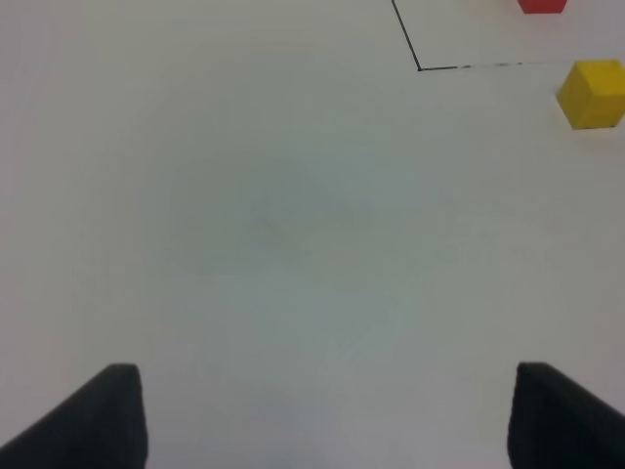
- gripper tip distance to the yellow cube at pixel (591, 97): 0.424m
